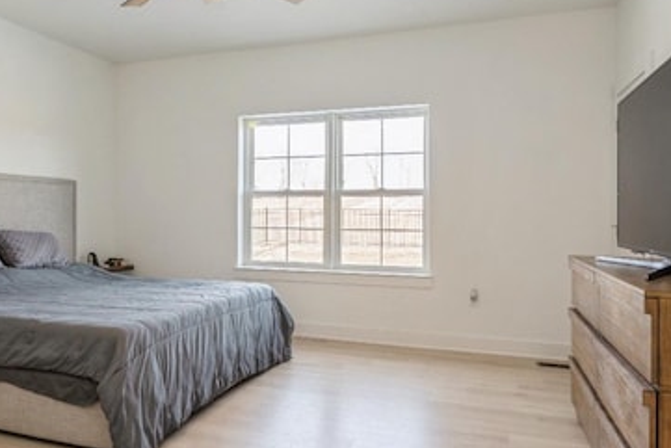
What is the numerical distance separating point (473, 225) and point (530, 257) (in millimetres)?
491

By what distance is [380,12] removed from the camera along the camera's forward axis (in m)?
4.25

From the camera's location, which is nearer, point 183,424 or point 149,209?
point 183,424

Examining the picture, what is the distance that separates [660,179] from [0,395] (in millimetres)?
3140

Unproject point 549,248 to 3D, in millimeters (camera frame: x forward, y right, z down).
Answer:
(4482, 1626, 186)

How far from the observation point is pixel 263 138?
5224mm

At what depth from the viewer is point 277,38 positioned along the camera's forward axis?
4.80m

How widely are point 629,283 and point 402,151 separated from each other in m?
3.00

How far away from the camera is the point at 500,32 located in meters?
4.54

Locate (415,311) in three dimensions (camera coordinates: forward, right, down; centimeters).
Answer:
(471, 64, 73)

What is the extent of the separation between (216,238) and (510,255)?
2.61m

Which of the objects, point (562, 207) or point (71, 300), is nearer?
point (71, 300)

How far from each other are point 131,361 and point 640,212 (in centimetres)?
240

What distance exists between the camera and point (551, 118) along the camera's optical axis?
4468 millimetres

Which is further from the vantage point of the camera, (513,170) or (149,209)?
(149,209)

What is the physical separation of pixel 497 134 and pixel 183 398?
3.19m

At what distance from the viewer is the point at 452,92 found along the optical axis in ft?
15.3

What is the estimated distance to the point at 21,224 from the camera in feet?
13.9

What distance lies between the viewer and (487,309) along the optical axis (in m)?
4.57

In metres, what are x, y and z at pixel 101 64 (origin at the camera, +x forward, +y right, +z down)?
(5.30, -2.38, -1.61)

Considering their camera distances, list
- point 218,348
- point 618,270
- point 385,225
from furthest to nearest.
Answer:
point 385,225 → point 218,348 → point 618,270

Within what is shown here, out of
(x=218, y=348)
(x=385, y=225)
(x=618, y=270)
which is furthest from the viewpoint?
(x=385, y=225)

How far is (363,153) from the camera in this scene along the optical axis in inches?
195
